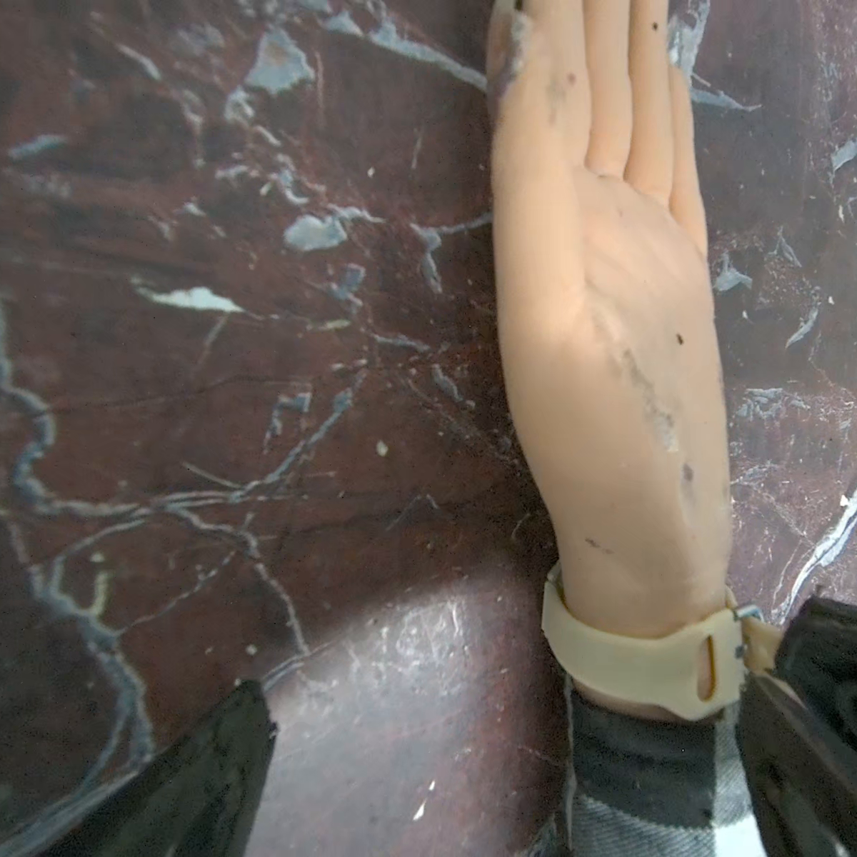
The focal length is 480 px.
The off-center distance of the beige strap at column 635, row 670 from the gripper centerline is 3.1 centimeters right.
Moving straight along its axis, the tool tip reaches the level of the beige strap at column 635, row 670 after 1.2 centimeters.
